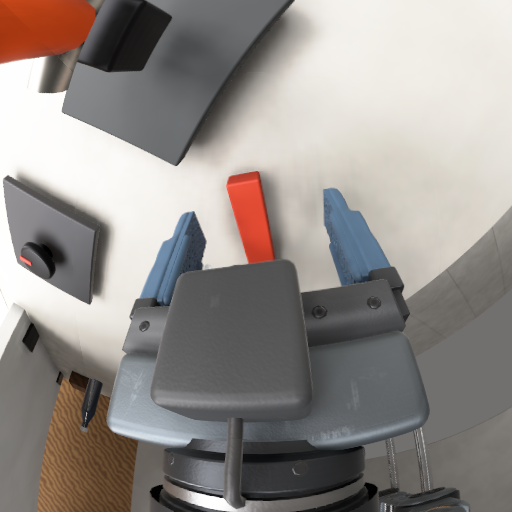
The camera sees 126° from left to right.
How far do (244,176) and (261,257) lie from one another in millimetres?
72

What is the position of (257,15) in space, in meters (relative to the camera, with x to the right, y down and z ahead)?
(0.001, -0.121, 0.073)

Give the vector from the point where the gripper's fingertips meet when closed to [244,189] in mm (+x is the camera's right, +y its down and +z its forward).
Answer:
(-11, -19, 2)

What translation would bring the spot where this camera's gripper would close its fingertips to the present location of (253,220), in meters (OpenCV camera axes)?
(-0.005, 0.000, 0.019)

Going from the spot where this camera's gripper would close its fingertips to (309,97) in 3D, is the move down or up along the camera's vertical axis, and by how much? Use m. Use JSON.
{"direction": "up", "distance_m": 0.078}

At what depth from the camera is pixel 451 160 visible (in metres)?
0.145

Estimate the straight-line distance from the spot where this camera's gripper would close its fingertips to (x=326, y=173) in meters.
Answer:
0.063

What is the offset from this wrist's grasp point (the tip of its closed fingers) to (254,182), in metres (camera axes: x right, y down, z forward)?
(-0.004, -0.023, -0.002)

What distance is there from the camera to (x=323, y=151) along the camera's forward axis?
0.506 feet

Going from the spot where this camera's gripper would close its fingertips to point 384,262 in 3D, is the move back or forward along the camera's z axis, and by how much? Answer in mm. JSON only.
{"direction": "back", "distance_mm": 69}

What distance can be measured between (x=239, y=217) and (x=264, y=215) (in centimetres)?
1.9

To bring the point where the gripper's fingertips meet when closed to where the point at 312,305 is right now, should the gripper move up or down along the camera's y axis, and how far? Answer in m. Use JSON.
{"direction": "down", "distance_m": 0.042}

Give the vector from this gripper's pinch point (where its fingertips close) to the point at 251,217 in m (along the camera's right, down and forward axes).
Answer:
(-0.006, -0.002, 0.017)

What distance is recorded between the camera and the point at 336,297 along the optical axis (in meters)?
0.070

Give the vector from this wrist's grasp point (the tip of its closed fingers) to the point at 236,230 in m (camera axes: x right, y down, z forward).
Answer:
(-0.020, 0.005, 0.048)

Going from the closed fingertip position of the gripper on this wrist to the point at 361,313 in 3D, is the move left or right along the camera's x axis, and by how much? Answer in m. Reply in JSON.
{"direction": "right", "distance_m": 0.029}

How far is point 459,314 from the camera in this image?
218.1 centimetres

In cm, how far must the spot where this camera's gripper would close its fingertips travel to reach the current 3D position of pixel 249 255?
5.1

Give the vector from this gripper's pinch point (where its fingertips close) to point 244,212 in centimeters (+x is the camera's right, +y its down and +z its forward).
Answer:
(-1.2, -0.5, 1.5)
